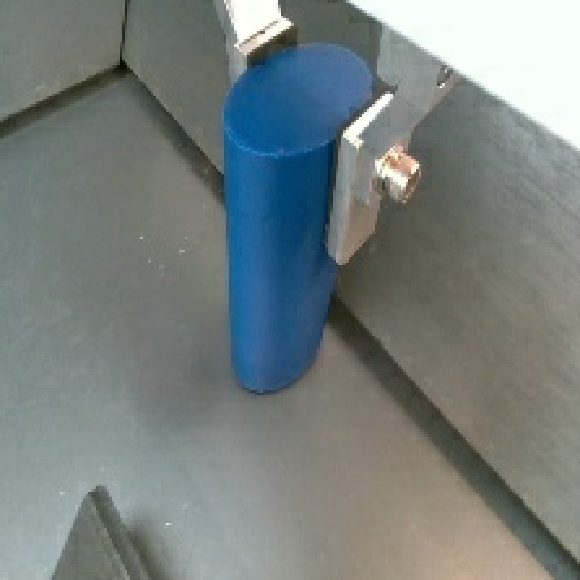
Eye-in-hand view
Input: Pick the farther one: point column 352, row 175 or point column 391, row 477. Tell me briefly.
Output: point column 391, row 477
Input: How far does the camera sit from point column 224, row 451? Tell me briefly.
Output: 176 mm, roughly.
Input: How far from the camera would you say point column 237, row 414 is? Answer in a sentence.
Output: It's roughly 184 mm from the lens.
